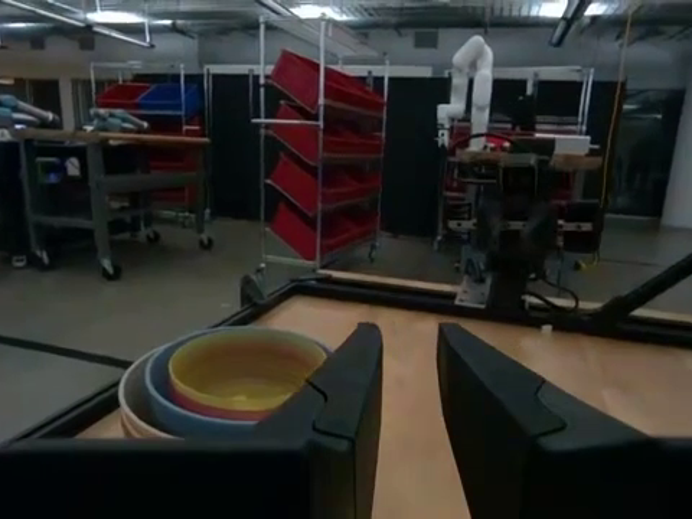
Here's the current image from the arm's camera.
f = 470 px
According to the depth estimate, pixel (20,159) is 339 cm from the camera.
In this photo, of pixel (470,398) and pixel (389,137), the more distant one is pixel (389,137).
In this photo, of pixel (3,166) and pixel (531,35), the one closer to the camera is pixel (3,166).
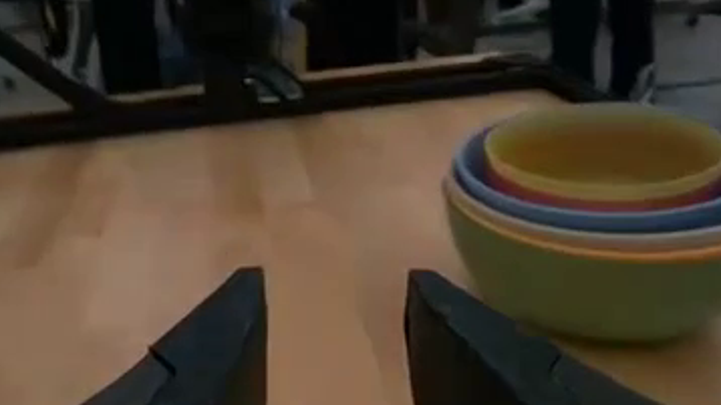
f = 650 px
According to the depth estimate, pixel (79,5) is 92 cm from the camera.
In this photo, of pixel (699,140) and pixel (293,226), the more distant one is pixel (293,226).
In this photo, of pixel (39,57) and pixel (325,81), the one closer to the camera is pixel (39,57).
